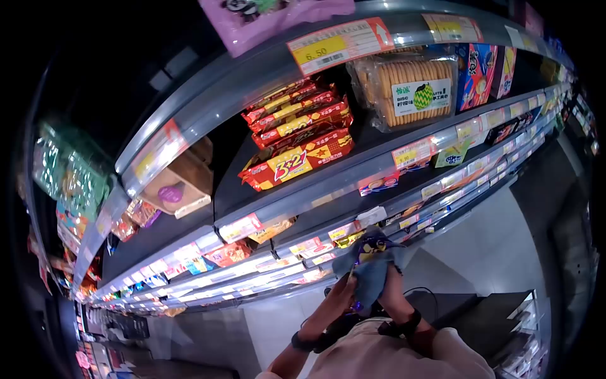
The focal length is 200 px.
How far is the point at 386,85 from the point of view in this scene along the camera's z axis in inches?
9.52

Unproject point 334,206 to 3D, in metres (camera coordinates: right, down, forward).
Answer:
(0.074, 0.011, 0.564)

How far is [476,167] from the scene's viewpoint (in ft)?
1.546

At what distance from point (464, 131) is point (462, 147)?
0.556 ft

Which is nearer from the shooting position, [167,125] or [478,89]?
[167,125]

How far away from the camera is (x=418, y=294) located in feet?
3.778

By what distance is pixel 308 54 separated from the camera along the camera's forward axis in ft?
0.426

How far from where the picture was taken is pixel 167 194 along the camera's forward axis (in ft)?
1.132

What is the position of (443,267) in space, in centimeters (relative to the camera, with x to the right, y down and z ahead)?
(100.3, 47.9, 114.5)

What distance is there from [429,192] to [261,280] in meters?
0.880

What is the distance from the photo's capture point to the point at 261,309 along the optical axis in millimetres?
1601

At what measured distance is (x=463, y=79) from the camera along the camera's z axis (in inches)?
8.50

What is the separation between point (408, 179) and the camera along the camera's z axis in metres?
0.528

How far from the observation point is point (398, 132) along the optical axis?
310mm

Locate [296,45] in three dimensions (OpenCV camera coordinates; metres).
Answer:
(-0.011, -0.136, 0.126)

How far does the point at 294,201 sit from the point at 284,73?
230mm

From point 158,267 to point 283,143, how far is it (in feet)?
1.642

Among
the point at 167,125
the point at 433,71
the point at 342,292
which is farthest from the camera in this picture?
the point at 342,292

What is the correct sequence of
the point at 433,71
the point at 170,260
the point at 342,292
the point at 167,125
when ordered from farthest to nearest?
the point at 170,260 → the point at 342,292 → the point at 433,71 → the point at 167,125

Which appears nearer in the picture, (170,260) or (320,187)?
(320,187)

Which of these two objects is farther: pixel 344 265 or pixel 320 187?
pixel 344 265

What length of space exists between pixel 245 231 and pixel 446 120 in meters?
0.453

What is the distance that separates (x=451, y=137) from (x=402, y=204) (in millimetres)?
266
